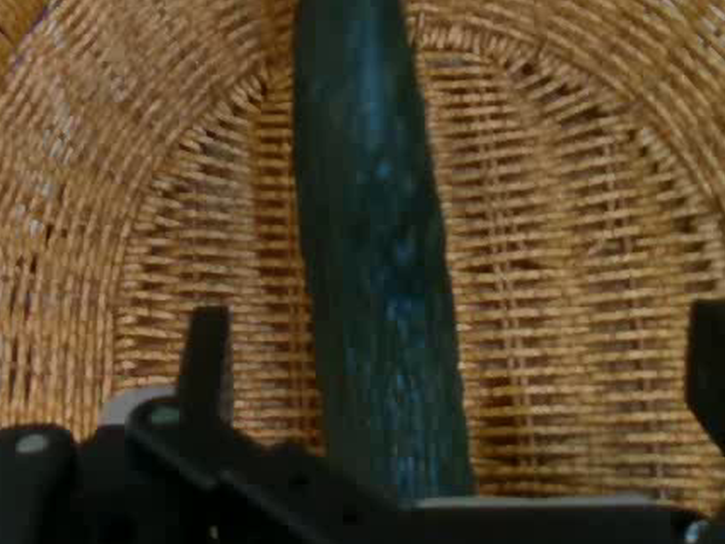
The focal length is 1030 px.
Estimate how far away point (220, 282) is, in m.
0.299
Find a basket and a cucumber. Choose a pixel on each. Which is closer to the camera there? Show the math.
Basket: pixel (41, 258), depth ≈ 28.6 cm
Cucumber: pixel (372, 174), depth ≈ 24.3 cm
Depths: 24.3 < 28.6
Closer: cucumber
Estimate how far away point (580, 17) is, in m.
0.299
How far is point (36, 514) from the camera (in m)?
0.108
